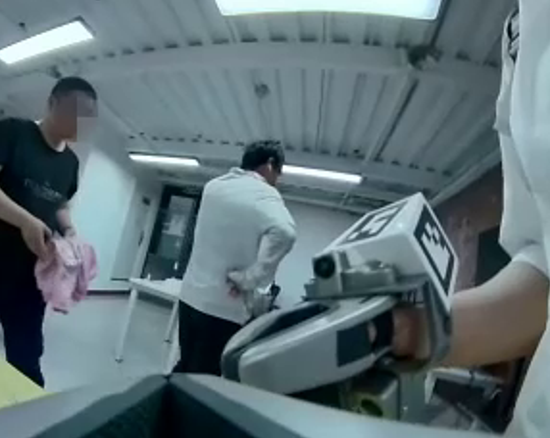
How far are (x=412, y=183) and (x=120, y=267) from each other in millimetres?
3878

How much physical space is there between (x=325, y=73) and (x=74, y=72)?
2193 millimetres

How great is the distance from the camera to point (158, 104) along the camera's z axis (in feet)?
9.18

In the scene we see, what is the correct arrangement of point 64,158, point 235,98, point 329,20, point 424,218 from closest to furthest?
point 424,218 → point 64,158 → point 329,20 → point 235,98

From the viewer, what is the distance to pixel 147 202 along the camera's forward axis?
3.95m

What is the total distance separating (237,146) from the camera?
3.58 meters

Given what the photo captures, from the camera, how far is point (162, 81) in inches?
94.91

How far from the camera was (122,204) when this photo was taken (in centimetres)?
356.9

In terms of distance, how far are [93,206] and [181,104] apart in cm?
173.4

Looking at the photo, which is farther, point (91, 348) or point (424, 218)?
point (91, 348)

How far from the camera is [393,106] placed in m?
2.20

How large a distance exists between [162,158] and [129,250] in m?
1.43

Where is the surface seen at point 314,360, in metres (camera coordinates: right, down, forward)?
(0.022, 0.068, 0.139)

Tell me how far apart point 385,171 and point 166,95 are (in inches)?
99.60

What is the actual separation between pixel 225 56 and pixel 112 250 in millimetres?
2912

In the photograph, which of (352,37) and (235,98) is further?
(235,98)

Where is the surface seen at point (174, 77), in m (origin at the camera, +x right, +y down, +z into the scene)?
(-0.820, -1.285, 2.355)

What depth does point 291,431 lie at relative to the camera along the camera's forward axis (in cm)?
6.8

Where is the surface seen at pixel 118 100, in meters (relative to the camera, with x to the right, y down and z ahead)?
(-1.611, -1.345, 2.724)

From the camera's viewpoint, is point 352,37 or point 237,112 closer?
point 352,37

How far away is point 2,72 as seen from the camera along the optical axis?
81.40 inches

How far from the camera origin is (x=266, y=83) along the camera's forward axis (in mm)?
2386

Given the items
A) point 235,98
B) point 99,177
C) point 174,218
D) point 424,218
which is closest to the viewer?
point 424,218
